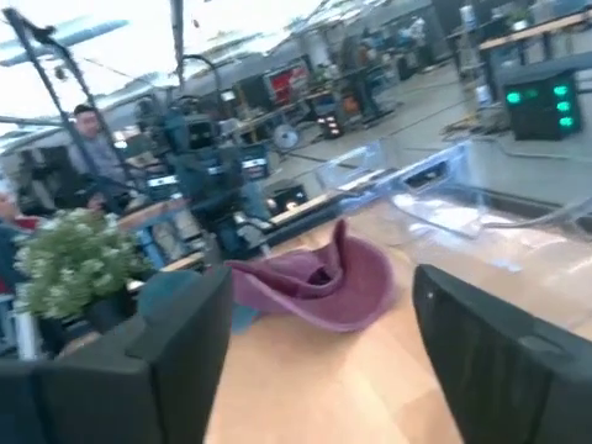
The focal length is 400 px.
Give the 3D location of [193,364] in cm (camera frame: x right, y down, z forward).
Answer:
(-1.7, 2.4, 6.6)

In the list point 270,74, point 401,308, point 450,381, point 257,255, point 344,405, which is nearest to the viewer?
point 450,381

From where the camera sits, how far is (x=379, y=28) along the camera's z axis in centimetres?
490.0

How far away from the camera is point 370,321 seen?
1.403 ft

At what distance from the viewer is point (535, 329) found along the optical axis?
0.222 ft

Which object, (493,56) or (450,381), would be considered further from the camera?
(493,56)

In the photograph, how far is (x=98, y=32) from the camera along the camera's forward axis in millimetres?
4044

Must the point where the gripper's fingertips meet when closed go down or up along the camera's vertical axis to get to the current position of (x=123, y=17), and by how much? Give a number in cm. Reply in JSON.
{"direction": "up", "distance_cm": 214.2}

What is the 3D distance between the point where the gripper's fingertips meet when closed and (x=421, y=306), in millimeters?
24

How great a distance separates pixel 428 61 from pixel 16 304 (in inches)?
212.28

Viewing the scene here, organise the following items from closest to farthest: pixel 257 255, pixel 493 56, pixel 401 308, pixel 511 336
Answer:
pixel 511 336 → pixel 401 308 → pixel 257 255 → pixel 493 56

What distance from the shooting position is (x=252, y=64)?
15.983ft

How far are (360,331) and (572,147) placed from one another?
3171 mm

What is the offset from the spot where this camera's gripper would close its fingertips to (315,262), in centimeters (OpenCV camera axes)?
(1.7, 3.5, 42.5)

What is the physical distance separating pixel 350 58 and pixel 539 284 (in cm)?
509.0

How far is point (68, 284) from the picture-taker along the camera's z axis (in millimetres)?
562

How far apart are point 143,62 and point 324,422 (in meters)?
4.698

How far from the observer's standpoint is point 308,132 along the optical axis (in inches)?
204.31

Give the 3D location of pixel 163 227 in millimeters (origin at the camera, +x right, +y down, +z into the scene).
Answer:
(-719, 30, 2154)

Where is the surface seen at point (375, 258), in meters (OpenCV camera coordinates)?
(0.095, 0.043, 0.478)

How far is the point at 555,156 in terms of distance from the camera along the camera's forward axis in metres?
2.856

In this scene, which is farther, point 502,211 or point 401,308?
point 502,211

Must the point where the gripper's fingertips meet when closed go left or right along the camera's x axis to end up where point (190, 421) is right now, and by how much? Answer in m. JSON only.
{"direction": "left", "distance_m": 0.026}

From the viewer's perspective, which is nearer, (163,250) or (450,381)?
(450,381)

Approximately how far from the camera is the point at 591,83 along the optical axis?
10.091ft

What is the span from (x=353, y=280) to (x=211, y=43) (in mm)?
4885

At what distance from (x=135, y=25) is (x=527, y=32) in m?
3.727
